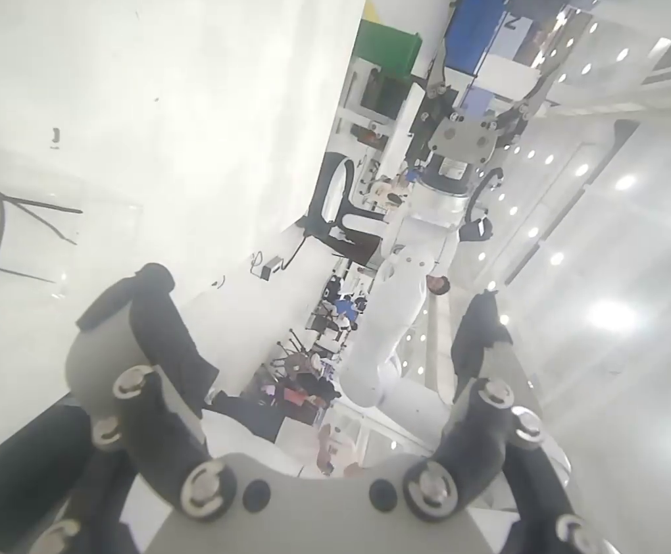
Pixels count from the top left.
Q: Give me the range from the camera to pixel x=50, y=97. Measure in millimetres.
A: about 159 millimetres
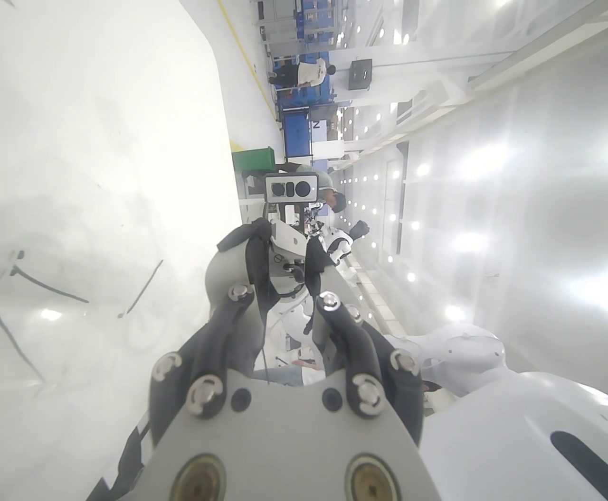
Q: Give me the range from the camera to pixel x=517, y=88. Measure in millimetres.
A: about 3085 millimetres
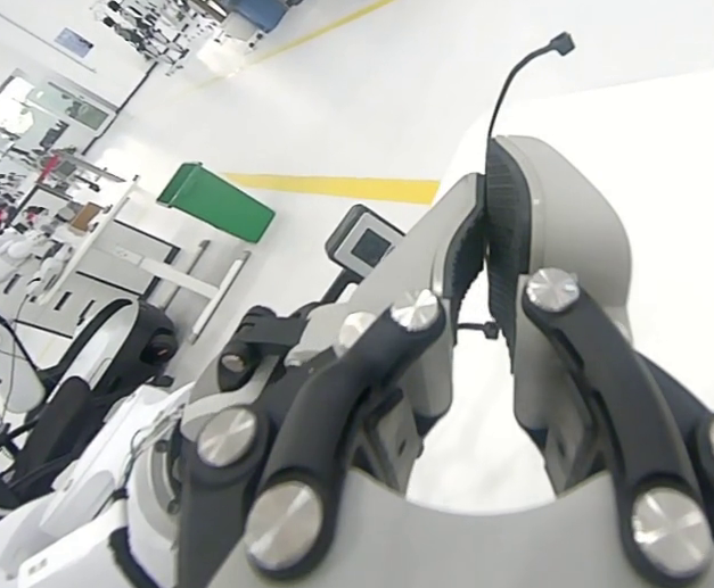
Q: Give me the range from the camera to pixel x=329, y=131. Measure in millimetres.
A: about 2820 millimetres
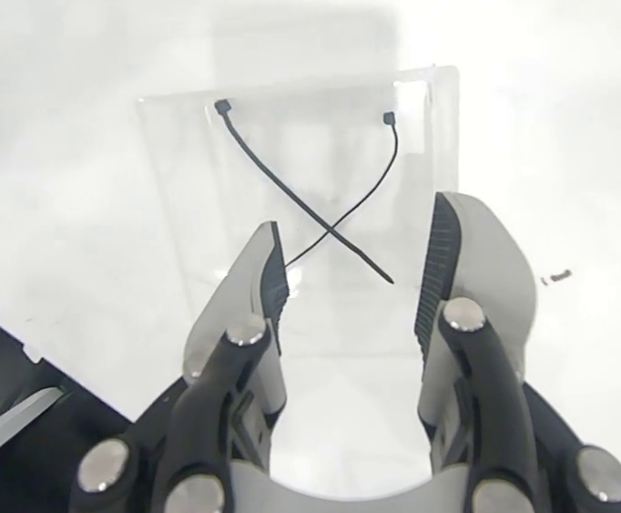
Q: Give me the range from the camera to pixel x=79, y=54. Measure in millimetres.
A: about 156 millimetres
